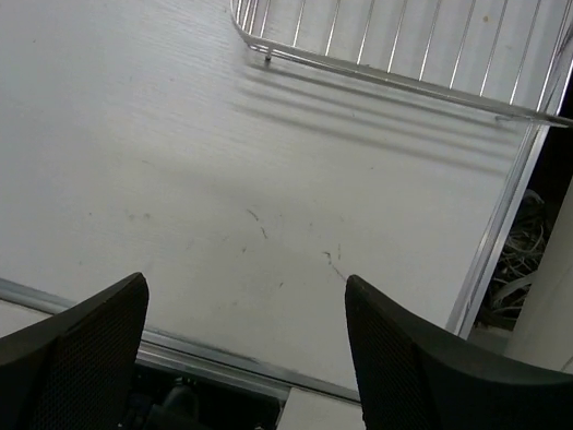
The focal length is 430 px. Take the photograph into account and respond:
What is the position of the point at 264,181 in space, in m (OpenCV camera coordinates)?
(-0.022, -0.032, 0.418)

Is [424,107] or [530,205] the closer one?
[424,107]

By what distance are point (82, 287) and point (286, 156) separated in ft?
0.785

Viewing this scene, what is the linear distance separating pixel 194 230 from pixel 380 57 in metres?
0.244

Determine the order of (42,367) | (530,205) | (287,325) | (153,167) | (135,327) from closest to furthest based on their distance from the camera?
(42,367), (135,327), (153,167), (287,325), (530,205)

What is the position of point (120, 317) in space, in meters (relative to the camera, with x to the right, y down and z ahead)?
(-0.047, 0.029, 0.116)

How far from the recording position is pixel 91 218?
40.4 cm

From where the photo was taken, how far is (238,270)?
424 mm

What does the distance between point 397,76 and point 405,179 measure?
0.137m

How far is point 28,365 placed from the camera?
71mm

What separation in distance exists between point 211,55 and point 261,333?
276 mm

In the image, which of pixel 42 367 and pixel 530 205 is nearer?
pixel 42 367

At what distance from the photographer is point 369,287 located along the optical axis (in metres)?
0.127

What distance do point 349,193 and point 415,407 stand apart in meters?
0.355

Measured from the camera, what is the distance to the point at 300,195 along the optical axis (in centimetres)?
42.3

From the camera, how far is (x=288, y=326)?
43.4 centimetres

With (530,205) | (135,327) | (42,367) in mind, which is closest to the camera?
(42,367)

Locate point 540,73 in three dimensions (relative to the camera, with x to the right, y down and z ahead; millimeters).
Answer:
(250, -139, 437)

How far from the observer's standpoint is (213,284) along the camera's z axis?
1.385 feet

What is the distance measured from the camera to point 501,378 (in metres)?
0.063

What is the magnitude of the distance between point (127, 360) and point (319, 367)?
1.149 ft

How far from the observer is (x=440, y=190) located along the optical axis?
0.437 meters

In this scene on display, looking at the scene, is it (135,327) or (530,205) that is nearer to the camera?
(135,327)
